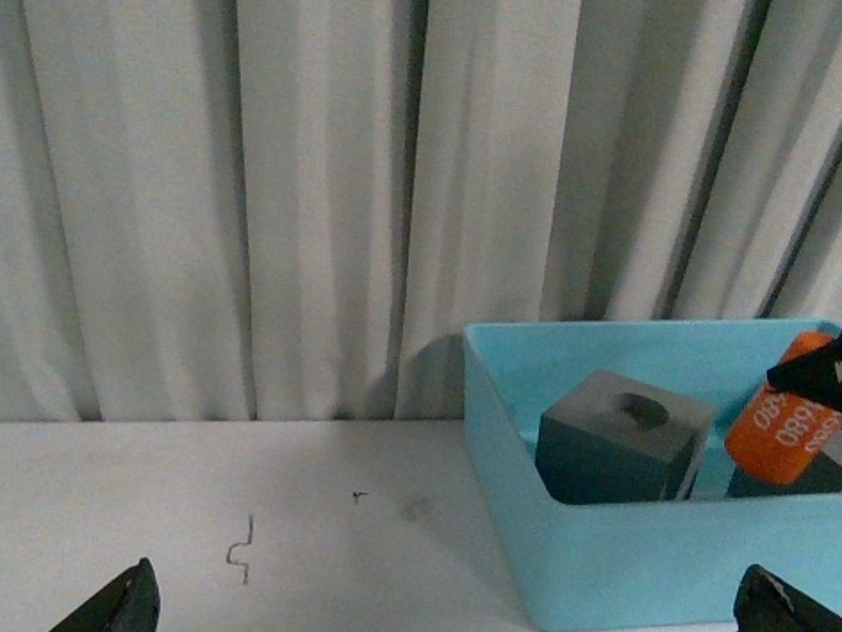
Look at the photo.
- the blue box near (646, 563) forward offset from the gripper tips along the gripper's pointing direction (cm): 22.4
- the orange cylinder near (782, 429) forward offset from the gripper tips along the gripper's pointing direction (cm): 27.7
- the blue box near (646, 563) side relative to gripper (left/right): right
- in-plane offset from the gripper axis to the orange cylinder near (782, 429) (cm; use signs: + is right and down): +23.3, +13.9
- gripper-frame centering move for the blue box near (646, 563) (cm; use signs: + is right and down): +14.6, +19.4
